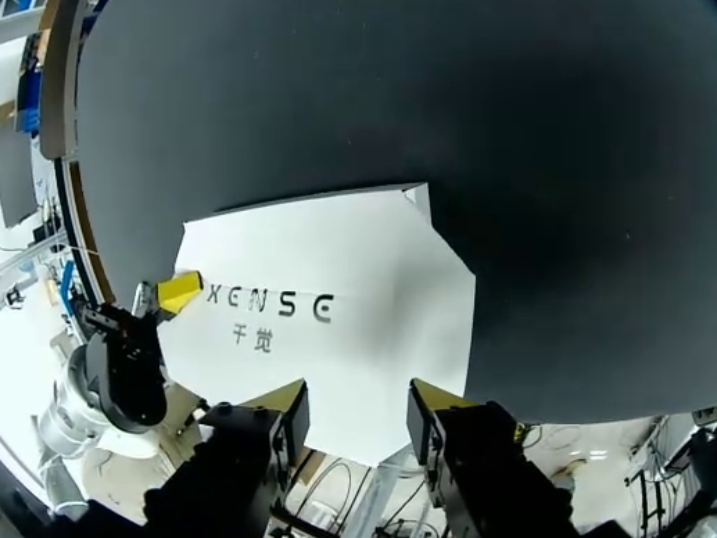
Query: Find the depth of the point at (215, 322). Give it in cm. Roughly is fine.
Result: 18 cm.
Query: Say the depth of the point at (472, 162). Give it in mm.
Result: 151 mm.
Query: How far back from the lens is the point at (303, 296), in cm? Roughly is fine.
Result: 15 cm.
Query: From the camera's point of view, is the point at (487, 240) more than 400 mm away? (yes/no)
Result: No.
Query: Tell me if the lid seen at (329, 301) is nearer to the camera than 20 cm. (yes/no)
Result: Yes.
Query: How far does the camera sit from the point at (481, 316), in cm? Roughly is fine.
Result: 18 cm.
